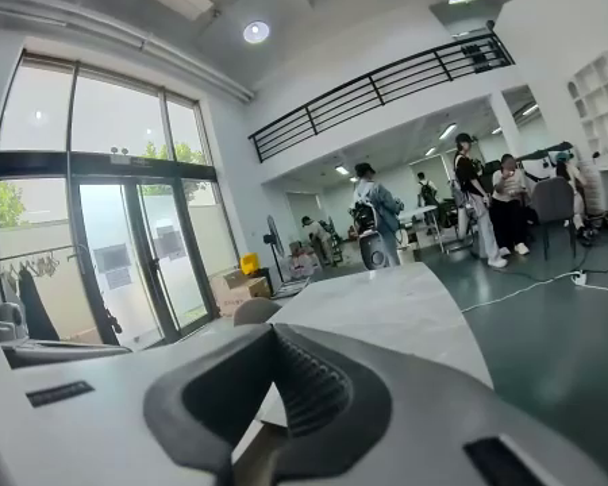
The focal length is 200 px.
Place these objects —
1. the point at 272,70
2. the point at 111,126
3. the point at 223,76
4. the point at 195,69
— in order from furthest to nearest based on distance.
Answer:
the point at 272,70 > the point at 223,76 > the point at 195,69 > the point at 111,126

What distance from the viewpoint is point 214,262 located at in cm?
333.5

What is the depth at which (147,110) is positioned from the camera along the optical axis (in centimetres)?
248.1

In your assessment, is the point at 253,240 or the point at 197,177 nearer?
the point at 197,177

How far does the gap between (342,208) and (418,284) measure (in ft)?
21.345

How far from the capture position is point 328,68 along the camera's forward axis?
141.97 inches

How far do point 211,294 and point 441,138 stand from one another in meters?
6.431

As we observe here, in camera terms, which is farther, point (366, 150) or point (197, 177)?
point (366, 150)

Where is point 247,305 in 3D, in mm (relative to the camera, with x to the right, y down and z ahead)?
(-271, 313, 964)

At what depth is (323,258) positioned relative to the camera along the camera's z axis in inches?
207.05

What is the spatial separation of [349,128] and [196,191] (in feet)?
10.396

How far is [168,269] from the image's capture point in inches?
98.32

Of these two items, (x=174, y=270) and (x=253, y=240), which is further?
(x=253, y=240)

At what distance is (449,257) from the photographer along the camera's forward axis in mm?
2759

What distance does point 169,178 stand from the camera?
271.7cm

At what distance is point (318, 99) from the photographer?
382.7cm

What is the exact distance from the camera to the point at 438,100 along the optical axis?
2898 millimetres

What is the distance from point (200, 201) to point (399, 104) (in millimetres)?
4131

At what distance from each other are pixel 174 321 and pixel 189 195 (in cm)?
208.5

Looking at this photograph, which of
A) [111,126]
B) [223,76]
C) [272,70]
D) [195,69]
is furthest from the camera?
[272,70]

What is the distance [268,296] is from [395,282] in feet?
8.206

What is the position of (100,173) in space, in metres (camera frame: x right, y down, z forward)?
(-2.502, -0.828, 1.718)

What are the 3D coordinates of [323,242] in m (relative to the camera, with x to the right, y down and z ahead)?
(0.499, -0.015, 5.188)
